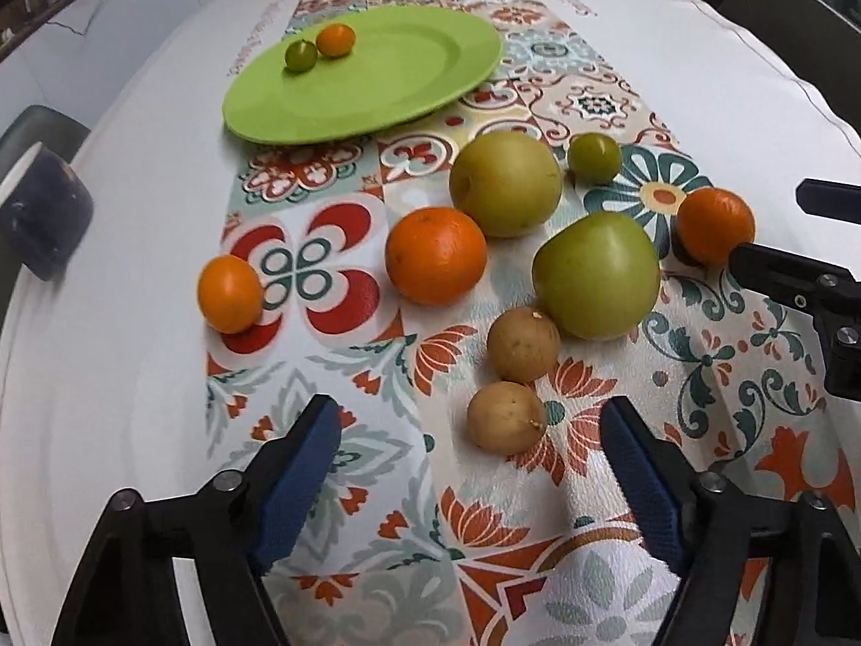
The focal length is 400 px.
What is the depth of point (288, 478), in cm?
7.6
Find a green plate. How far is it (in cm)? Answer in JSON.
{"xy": [414, 57], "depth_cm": 27.7}
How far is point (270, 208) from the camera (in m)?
0.208
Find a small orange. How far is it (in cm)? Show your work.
Pixel: (436, 253)
Opposite edges: (385, 256), (486, 256)
Apparent span = 486 − 385 = 101 px
True span ≈ 3.9 cm
Distance from the camera = focal length × true span / apparent span = 400 × 3.9 / 101 = 15.4 cm
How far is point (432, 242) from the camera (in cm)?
14.8
